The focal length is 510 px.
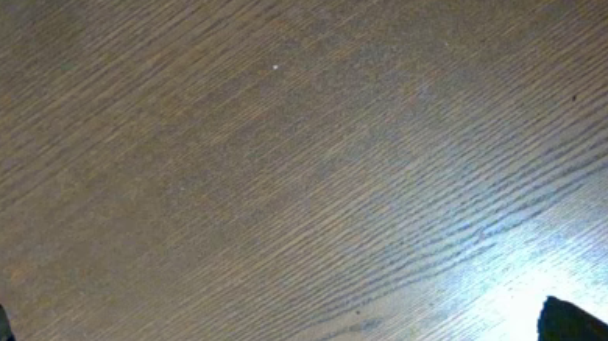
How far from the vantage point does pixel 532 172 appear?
28.6 cm

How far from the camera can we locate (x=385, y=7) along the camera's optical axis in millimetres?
267

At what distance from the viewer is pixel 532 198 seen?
28.8cm

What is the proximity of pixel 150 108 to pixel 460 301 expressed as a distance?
200mm

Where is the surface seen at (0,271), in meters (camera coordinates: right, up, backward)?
(-0.166, -0.056, -0.264)

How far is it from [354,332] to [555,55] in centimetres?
18.5

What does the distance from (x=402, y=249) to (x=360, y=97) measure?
0.087 m

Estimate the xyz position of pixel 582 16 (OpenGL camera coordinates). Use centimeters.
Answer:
(14.7, 8.2, -27.8)

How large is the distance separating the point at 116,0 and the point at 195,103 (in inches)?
2.67

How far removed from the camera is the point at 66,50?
253 mm

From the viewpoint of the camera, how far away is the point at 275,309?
0.282 meters

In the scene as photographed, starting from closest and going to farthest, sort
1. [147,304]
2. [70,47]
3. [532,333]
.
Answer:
[532,333]
[70,47]
[147,304]

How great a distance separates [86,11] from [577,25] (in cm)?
26.0

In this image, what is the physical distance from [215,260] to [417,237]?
11.0 centimetres

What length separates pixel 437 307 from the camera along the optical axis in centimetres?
29.1

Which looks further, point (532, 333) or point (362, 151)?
point (362, 151)

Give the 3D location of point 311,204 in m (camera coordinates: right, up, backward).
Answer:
(0.003, -0.018, -0.277)

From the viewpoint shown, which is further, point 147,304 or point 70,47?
point 147,304

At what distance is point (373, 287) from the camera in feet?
0.939

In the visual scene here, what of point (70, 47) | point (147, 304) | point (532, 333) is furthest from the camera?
point (147, 304)

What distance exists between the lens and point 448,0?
0.270m

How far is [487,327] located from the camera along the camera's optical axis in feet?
0.969
